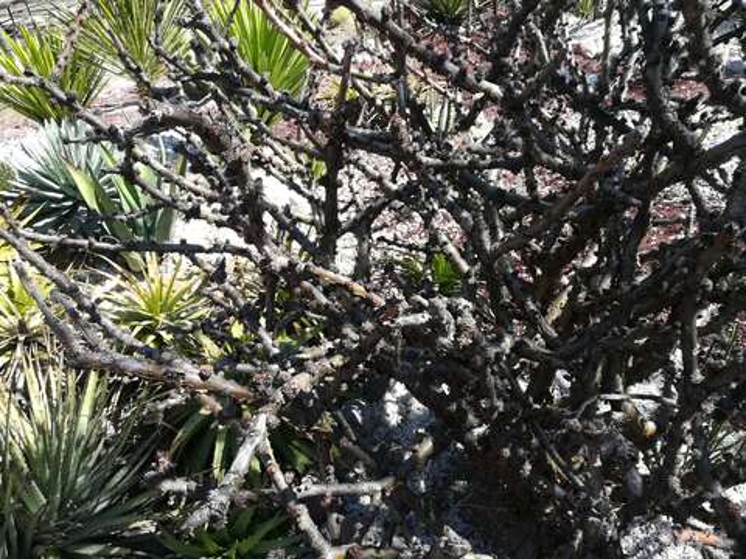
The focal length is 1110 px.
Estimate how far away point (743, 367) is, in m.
1.689
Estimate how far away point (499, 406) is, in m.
2.026
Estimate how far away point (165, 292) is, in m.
3.081
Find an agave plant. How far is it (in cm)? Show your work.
Location: (86, 190)
Edge pixels: (20, 166), (173, 221)
Size in pixels = sqrt((173 - 20)**2 + (221 - 166)**2) = 163 px
Physical size ~ 52.0 cm
Depth = focal length * physical size / size in pixels = 1110 * 52.0 / 163 = 354.1 cm
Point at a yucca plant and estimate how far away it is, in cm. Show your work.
Location: (223, 444)
Edge pixels: (170, 438), (313, 454)
Size in pixels = sqrt((313 - 170)**2 + (454 - 438)**2) = 144 px
Physical size ~ 34.3 cm
Depth = focal length * physical size / size in pixels = 1110 * 34.3 / 144 = 264.4 cm
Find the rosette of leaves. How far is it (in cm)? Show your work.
Location: (160, 303)
Edge pixels: (111, 278), (202, 334)
Size in pixels = sqrt((202 - 111)**2 + (334 - 278)**2) = 107 px
Physical size ~ 29.4 cm
Depth = focal length * physical size / size in pixels = 1110 * 29.4 / 107 = 305.0 cm
